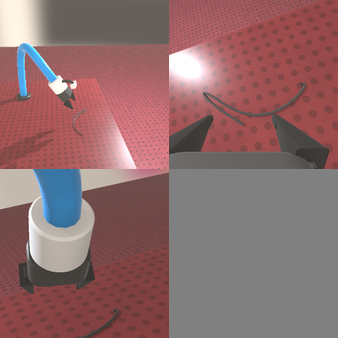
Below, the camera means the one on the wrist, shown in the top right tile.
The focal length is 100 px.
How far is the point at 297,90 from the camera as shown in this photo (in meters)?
0.214

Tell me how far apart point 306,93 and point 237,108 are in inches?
5.78

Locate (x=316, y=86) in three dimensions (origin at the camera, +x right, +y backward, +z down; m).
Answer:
(0.126, -0.212, 0.004)

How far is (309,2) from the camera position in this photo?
125.5 cm

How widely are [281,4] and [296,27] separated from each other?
54.15 inches

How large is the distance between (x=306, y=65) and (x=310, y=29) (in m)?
0.095

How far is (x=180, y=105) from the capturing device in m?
0.229

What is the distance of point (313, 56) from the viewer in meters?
0.230

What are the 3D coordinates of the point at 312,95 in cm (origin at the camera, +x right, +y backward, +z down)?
(11.7, -20.8, 2.2)

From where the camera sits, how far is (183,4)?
1.499m

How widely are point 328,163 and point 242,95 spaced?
0.192 meters

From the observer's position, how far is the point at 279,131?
8.6 cm

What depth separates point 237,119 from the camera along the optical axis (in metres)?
0.209

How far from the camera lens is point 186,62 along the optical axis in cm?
25.9

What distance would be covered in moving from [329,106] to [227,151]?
218mm

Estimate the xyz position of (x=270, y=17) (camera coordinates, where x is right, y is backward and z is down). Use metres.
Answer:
(0.207, -1.257, -0.833)

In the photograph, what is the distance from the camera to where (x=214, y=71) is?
0.244 meters
